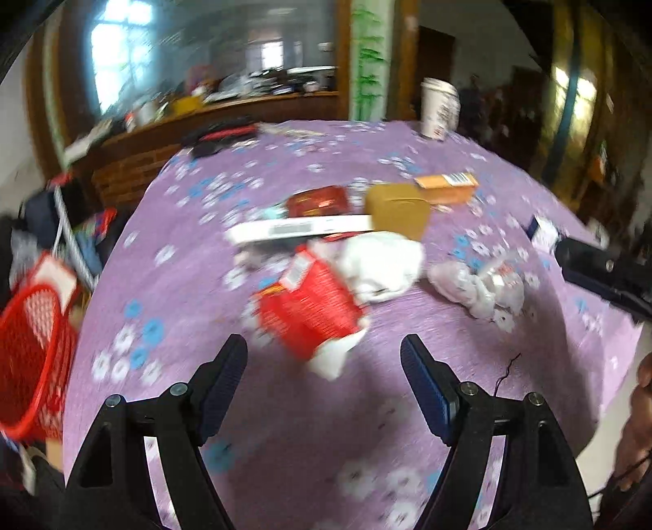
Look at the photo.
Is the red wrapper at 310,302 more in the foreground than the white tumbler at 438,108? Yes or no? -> yes
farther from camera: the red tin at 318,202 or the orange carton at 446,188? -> The orange carton is deeper.
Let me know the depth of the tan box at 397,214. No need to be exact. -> The depth is 22 centimeters.
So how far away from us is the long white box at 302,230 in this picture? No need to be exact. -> 20 centimeters or so.
